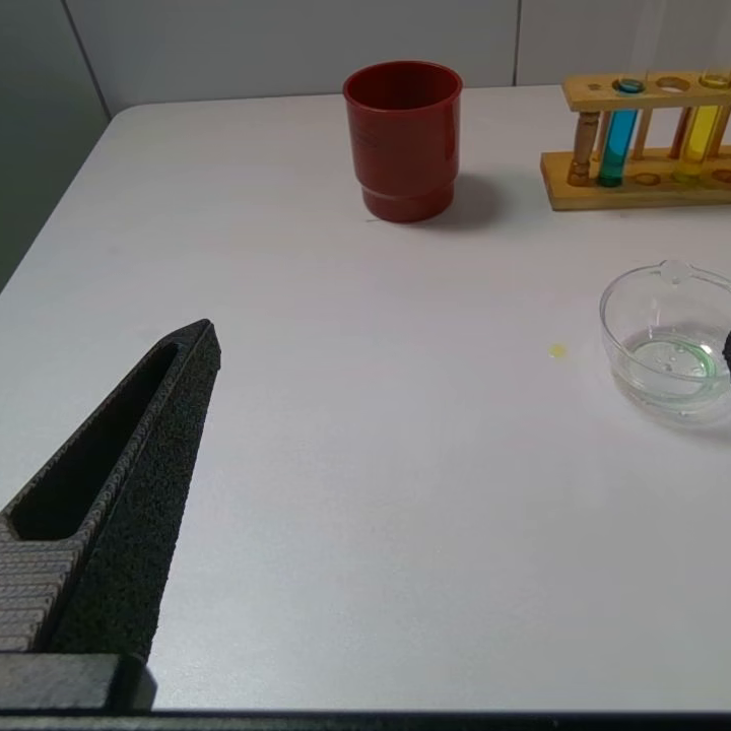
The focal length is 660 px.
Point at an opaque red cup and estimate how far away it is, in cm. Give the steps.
Position in the image: (405, 92)
Edges: (403, 61), (403, 221)
Size in pixels = 221 - 61 = 160 px
Real size ≈ 11.5 cm
Depth = focal length * real size / size in pixels = 660 * 11.5 / 160 = 47.4 cm
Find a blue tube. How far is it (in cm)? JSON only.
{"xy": [625, 118], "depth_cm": 44.9}
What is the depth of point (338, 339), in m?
0.403
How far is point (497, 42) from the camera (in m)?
0.614
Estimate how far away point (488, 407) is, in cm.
36.4
